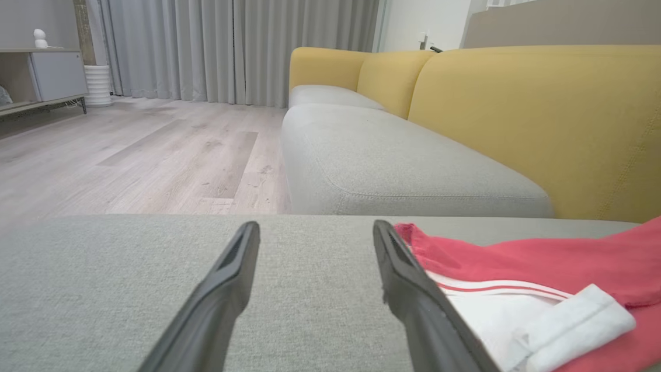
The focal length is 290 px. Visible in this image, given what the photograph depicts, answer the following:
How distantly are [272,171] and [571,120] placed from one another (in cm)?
120.3

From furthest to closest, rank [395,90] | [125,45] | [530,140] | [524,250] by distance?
1. [125,45]
2. [395,90]
3. [530,140]
4. [524,250]

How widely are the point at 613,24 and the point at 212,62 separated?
327.6 centimetres

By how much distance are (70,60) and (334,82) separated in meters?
2.067

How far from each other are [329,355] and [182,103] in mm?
3525

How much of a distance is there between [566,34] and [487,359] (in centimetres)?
143.0

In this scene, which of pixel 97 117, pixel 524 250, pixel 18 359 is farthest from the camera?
pixel 97 117

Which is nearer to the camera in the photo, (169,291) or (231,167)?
(169,291)

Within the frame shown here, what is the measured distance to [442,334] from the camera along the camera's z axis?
6.3 centimetres

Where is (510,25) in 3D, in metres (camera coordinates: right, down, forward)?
(0.811, -0.725, 1.353)

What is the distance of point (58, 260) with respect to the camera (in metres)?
0.237

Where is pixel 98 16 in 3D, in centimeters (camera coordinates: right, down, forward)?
(-238.9, -176.2, 282.5)

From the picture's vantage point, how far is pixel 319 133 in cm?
90.2

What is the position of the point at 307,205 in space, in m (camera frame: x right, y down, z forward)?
(-0.053, 0.046, 0.652)

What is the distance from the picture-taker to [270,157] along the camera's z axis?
1.718 m

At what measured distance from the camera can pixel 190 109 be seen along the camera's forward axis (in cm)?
280.0

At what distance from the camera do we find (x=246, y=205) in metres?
1.135

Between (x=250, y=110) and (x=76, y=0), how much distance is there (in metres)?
1.678

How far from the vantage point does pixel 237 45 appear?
316.8 cm

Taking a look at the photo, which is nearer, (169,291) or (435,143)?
(169,291)

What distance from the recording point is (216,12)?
3.022 meters

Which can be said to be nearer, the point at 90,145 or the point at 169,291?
the point at 169,291

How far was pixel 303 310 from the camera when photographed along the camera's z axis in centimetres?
20.7
